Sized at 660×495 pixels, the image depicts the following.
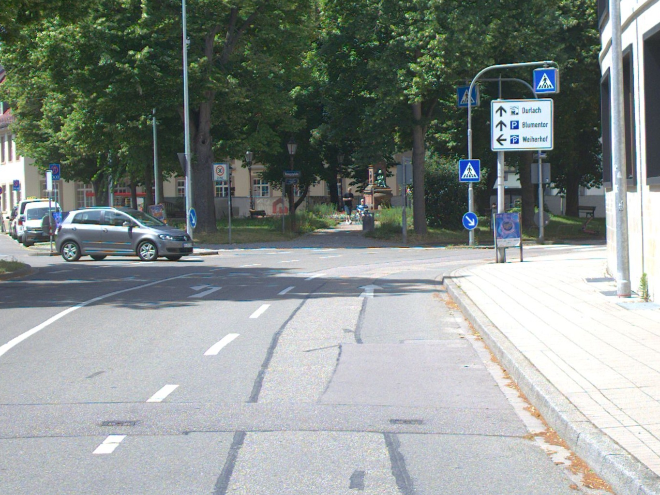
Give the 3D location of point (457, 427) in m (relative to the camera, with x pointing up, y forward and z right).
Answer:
(-1.25, 11.55, 0.89)

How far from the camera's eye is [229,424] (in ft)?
38.1

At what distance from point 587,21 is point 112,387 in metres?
54.0

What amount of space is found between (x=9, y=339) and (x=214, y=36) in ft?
137

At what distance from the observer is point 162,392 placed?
547 inches

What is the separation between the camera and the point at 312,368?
15.7m

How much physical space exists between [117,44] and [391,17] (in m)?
10.6

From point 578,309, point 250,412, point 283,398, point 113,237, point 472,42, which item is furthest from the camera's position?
point 472,42

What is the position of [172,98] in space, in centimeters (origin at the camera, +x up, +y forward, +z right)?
(566, 6358, -602)

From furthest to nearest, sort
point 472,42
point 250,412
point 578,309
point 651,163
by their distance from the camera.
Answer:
1. point 472,42
2. point 651,163
3. point 578,309
4. point 250,412

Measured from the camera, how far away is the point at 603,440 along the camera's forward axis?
394 inches

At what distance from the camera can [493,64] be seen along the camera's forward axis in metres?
61.3

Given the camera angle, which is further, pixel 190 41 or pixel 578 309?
pixel 190 41

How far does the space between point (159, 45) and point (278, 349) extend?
1680 inches

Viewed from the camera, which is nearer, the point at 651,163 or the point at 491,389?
the point at 491,389

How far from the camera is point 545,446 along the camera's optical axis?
35.4ft

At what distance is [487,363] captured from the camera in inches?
646

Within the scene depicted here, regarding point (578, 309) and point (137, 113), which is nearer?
point (578, 309)

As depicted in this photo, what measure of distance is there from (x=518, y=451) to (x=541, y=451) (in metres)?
0.17

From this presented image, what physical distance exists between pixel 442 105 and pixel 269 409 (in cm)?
5466

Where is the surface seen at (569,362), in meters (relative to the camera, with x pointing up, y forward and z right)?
(-1.02, 14.79, 2.14)

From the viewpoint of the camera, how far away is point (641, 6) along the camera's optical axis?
81.2 feet

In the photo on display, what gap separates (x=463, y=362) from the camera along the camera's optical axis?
16641 millimetres
